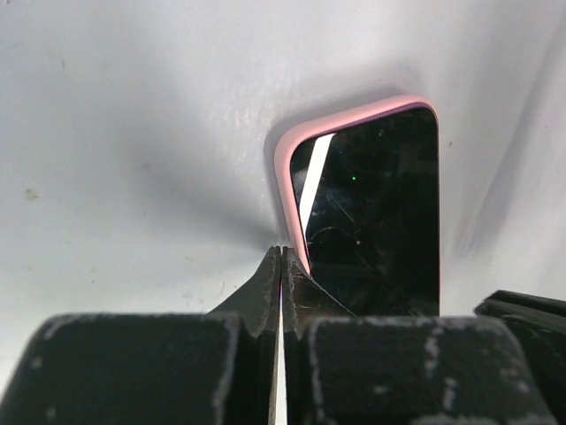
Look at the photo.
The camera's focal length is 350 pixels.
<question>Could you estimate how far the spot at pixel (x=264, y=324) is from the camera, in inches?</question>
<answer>2.8 inches</answer>
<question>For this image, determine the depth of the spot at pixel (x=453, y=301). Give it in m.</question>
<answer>0.226 metres</answer>
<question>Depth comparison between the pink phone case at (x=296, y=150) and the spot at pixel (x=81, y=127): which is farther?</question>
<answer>the pink phone case at (x=296, y=150)</answer>
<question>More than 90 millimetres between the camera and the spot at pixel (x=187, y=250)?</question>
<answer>yes</answer>
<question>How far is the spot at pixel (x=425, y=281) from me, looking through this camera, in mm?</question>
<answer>178 millimetres</answer>
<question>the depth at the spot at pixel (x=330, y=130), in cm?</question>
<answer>13.0 centimetres</answer>
